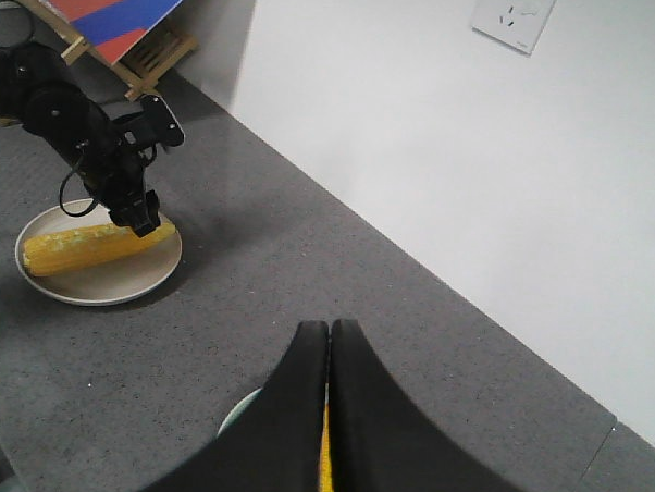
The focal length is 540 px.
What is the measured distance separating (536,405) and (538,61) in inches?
16.62

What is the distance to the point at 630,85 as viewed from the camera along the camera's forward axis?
0.573 meters

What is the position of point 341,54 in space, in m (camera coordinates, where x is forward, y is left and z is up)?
(0.828, -0.021, 0.297)

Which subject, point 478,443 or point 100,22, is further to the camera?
point 100,22

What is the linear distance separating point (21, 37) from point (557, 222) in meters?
1.080

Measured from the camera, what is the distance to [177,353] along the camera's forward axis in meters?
0.629

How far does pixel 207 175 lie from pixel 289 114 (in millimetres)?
187

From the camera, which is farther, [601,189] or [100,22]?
[100,22]

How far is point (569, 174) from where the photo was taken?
25.73 inches

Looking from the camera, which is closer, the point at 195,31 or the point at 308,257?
the point at 308,257

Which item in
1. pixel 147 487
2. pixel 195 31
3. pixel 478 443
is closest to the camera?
pixel 147 487

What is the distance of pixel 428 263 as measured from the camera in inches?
33.66

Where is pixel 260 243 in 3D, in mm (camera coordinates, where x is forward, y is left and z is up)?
(813, 102, 4)

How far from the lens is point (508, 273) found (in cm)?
76.0

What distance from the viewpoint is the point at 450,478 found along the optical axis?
2.50 inches

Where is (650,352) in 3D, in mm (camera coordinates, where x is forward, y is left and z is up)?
(657, -389, -128)

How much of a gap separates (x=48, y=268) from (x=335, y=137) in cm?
47.6

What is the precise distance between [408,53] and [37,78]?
1.569ft

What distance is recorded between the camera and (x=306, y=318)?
71.6 centimetres

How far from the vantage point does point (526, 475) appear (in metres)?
0.607

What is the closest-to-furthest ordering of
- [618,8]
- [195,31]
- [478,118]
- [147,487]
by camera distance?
[147,487]
[618,8]
[478,118]
[195,31]

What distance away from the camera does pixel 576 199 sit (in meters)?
0.659

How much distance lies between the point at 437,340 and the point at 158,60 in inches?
29.10
